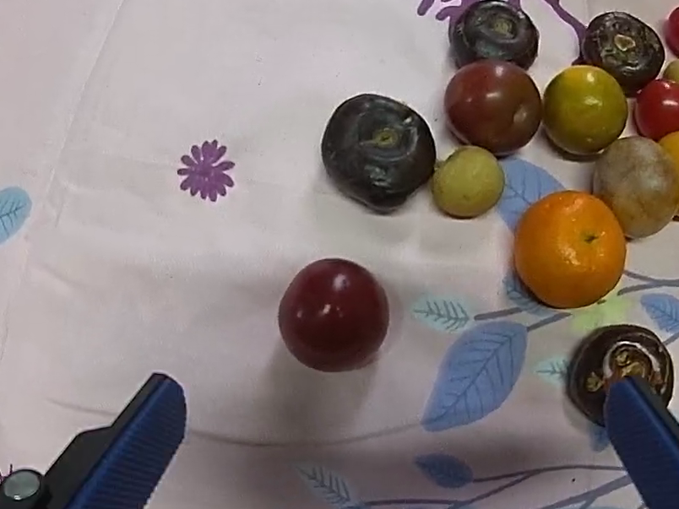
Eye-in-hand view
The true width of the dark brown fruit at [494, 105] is 4 centimetres.
